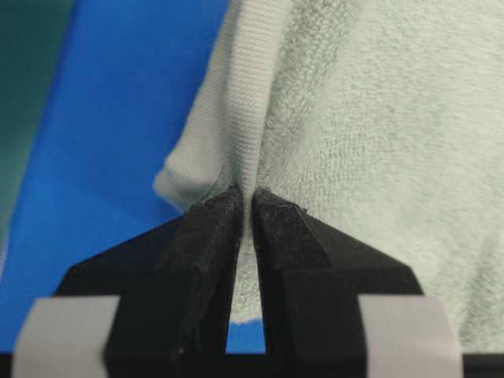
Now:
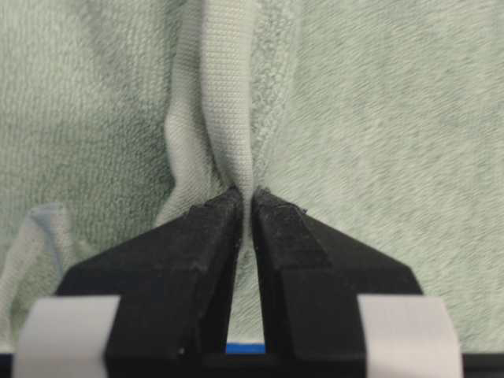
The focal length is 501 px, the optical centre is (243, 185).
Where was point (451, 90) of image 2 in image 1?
out of view
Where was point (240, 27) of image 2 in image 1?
moved
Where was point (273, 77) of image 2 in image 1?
moved
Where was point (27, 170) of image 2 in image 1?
out of view
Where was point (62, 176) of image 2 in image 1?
out of view
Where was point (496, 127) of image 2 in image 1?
out of view
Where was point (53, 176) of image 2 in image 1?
out of view
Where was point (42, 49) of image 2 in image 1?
out of view
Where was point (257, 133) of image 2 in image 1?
moved
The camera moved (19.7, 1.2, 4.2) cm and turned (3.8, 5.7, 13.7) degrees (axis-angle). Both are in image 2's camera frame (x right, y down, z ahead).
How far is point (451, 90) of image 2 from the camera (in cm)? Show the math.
In image 1: out of view, so can't triangulate
Estimated depth ≈ 18.7 cm
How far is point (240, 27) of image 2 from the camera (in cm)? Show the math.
In image 1: it moved, so can't triangulate
Estimated depth ≈ 15.7 cm
